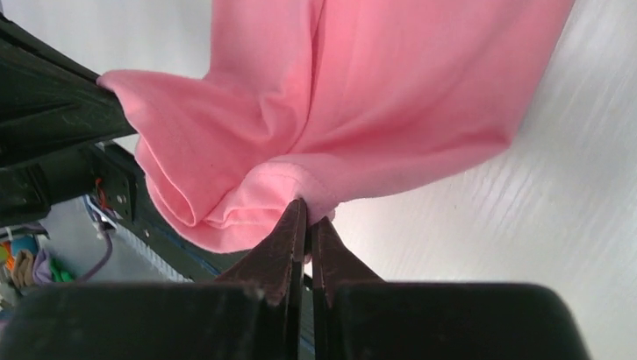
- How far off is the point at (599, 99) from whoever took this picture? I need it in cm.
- Somewhere near 16.3 cm.
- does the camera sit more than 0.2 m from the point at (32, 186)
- Yes.
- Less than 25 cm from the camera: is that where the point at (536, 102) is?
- Yes.
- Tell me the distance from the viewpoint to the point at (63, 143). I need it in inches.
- 8.1 in from the camera.
